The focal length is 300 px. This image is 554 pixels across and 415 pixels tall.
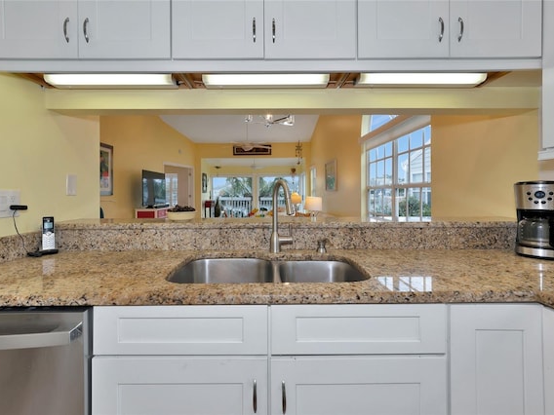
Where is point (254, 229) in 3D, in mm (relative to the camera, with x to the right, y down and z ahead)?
(-119, 113, 1546)

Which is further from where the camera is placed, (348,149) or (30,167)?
(348,149)

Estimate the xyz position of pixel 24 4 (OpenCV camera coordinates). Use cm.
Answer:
(-101, -81, 119)

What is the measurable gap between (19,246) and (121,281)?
2.37 ft

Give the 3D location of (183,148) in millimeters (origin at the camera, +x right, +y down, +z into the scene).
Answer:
(-2286, -1443, 7333)

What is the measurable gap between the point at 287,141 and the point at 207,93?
693cm

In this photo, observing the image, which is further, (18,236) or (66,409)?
(18,236)

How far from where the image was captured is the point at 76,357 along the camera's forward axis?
849 millimetres

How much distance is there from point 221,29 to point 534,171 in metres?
1.70

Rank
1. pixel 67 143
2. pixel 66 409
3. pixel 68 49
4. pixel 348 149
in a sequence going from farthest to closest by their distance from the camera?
pixel 348 149 → pixel 67 143 → pixel 68 49 → pixel 66 409

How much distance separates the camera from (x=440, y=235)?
1.54 m

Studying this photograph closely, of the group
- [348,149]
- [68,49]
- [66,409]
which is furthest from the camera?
[348,149]

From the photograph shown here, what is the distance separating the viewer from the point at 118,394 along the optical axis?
87cm

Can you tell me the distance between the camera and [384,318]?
90 cm

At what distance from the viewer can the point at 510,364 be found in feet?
2.96

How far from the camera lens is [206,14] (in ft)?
3.98

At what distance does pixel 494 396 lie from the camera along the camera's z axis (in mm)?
899

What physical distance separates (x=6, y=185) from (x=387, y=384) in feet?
5.44

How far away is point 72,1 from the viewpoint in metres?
1.19

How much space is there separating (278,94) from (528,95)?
4.19 ft

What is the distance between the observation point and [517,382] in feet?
2.96

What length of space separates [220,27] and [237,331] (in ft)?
3.77

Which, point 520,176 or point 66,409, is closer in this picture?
point 66,409
